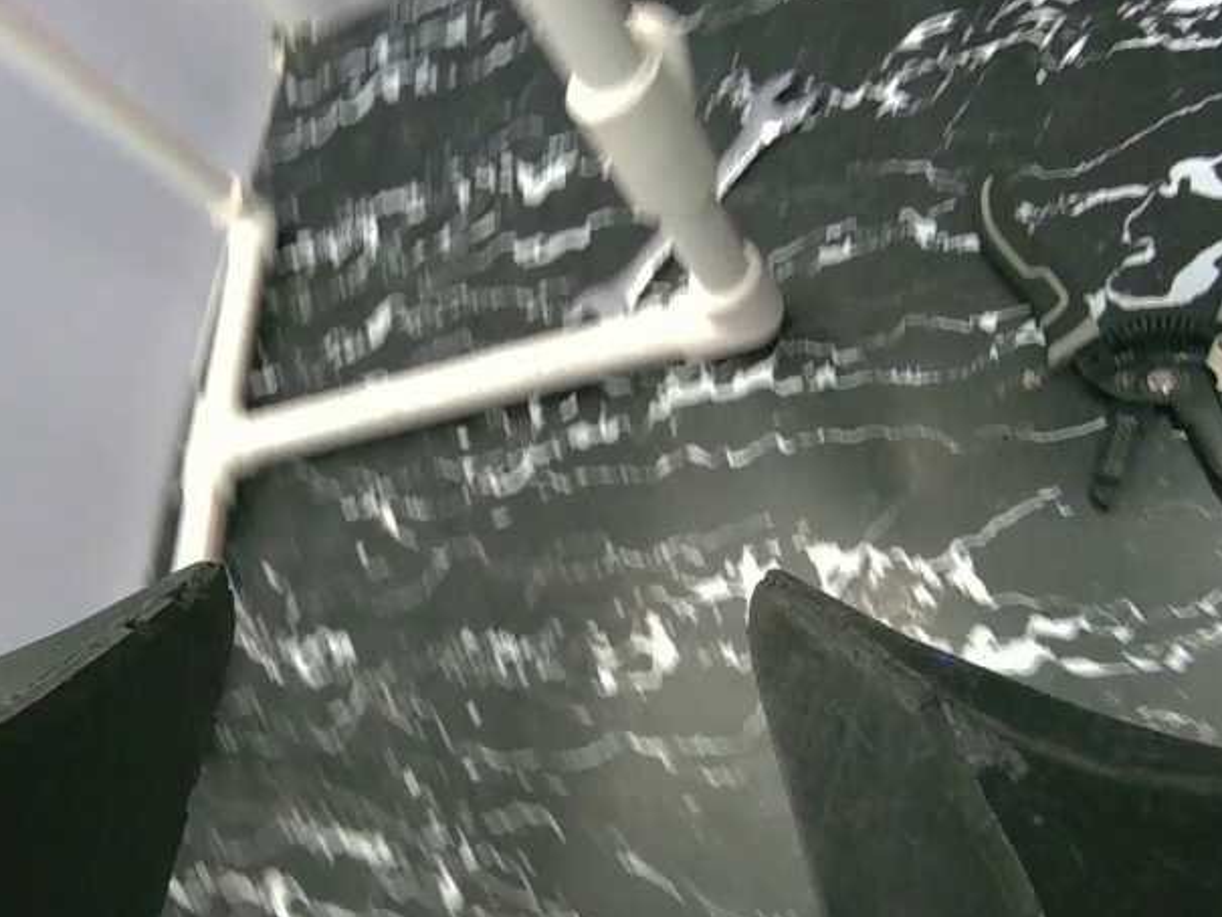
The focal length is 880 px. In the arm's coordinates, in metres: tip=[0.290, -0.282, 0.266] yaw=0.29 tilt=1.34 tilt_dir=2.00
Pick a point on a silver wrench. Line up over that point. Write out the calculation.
Silver wrench: pixel (782, 114)
Where the gripper would land: (813, 750)
Gap right in the picture ≈ 0.031 m (measured in the arm's xy plane; from this camera angle, the point appears left of the landing spot)
Gap up in the picture ≈ 0.321 m
Picture right, in the arm's axes = (cos(yaw), sin(yaw)) = (cos(0.29), sin(0.29)) = (0.958, 0.286)
Picture up, in the arm's axes = (-sin(yaw), cos(yaw)) = (-0.286, 0.958)
Move = gap right × picture right + gap up × picture up = 0.031 × (0.958, 0.286) + 0.321 × (-0.286, 0.958) = (-0.062, 0.316) m
Target = tip + move = (0.290, -0.282) + (-0.062, 0.316) = (0.228, 0.034) m
Distance to move = √((-0.062)² + 0.316²) = 0.322 m
Lined up already (within 0.02 m)? 0.322 ≥ 0.02, so no
